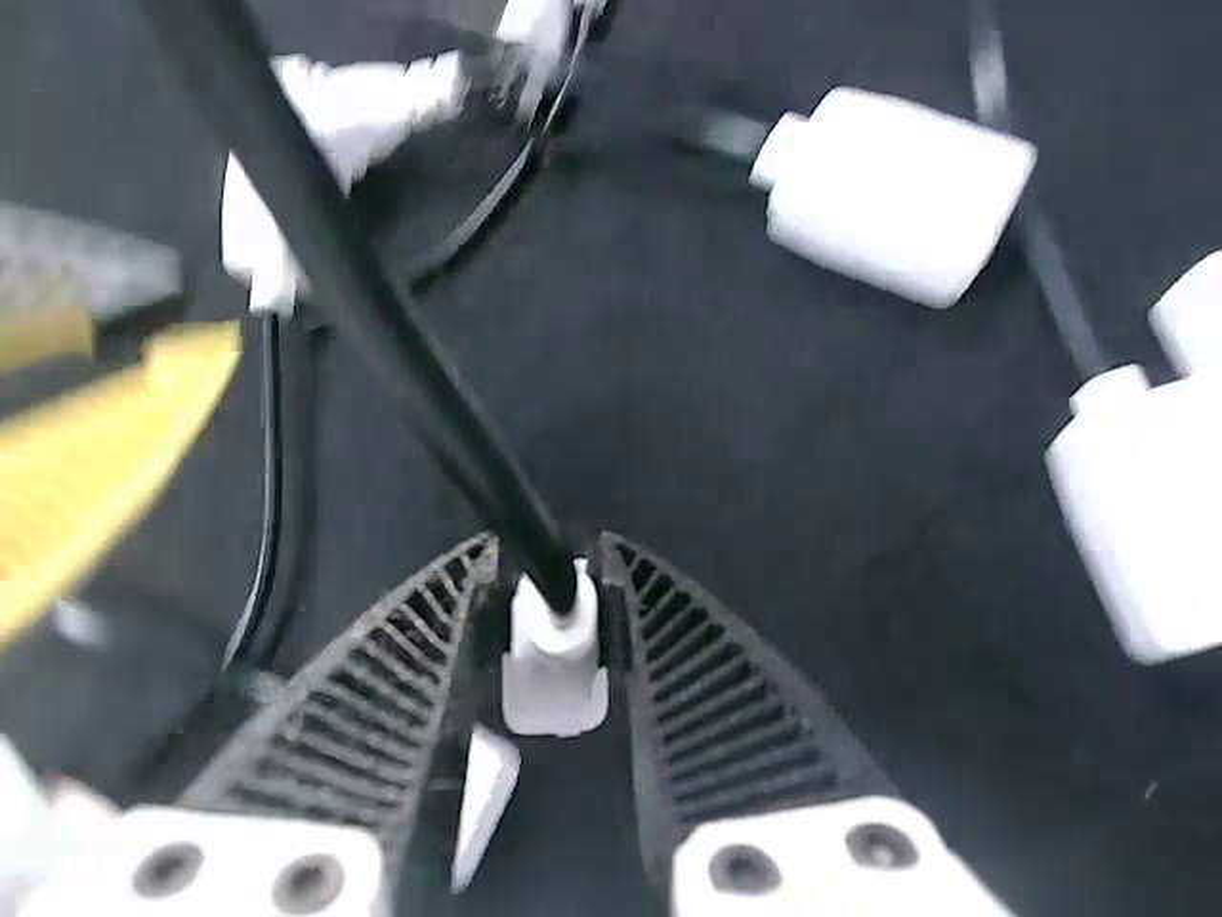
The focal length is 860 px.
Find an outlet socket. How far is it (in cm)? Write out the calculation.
Position in the image: (888, 191)
Edge pixels: (765, 143), (1000, 233)
Size in the image = √((1000 − 765)² + (233 − 143)²) = 252 px
Actual size ≈ 5.7 cm
Distance from the camera = focal length × actual size ÷ size in the image = 860 × 5.7 ÷ 252 = 19.5 cm
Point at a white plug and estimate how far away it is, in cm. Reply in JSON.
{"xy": [556, 684], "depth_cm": 11.8}
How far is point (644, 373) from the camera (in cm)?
21.6
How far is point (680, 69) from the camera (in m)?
0.235
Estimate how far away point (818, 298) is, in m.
0.211
